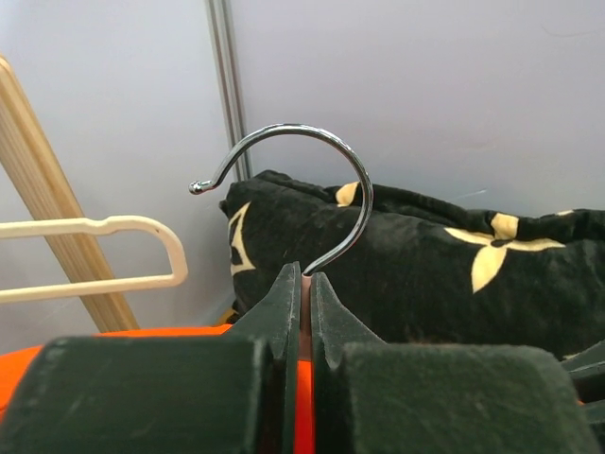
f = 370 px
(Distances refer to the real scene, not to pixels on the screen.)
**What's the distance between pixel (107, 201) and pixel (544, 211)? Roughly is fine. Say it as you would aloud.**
Sixty-six centimetres.

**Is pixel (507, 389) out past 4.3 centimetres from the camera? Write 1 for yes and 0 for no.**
0

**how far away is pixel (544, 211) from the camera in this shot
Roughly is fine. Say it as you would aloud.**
Fifty-five centimetres.

